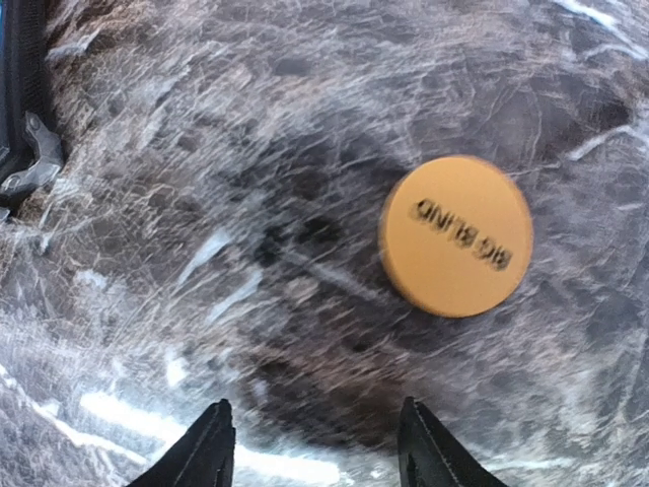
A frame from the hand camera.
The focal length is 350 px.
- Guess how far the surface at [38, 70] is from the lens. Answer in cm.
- About 10.6cm.
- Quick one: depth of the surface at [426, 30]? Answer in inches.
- About 4.1in.
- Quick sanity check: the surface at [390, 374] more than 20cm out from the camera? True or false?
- False.
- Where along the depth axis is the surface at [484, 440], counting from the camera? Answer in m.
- About 0.099m.
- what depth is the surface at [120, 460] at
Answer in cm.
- About 10.9cm.
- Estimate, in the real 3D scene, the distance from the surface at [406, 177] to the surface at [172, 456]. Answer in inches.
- About 3.9in.
